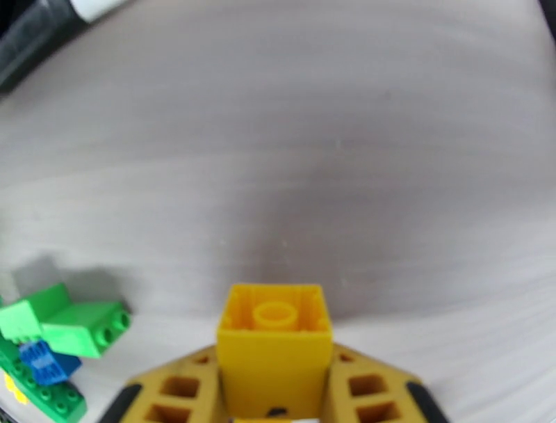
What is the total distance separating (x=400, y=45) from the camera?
0.327 ft

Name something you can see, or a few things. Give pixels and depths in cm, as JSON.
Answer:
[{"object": "yellow brick", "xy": [274, 334], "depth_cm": 6.9}]

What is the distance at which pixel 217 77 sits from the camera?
10.7 cm

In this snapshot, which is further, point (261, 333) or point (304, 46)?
point (304, 46)

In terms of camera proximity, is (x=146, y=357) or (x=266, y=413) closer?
(x=266, y=413)

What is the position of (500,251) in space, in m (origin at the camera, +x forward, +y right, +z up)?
(0.108, 0.111, -0.018)

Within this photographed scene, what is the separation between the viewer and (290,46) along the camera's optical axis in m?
0.10

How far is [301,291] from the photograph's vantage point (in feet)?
0.30

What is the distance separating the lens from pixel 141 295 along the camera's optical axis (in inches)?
4.79

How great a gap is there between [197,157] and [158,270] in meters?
0.05

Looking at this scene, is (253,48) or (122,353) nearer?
(253,48)

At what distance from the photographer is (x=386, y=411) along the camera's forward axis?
5.4 cm

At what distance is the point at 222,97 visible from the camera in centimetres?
10.8

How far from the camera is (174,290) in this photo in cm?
12.0

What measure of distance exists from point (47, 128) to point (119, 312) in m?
0.11

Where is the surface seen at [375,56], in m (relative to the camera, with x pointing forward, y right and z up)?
(0.101, 0.041, 0.065)

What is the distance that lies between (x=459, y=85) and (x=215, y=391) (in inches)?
5.76

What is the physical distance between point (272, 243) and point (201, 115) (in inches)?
2.30
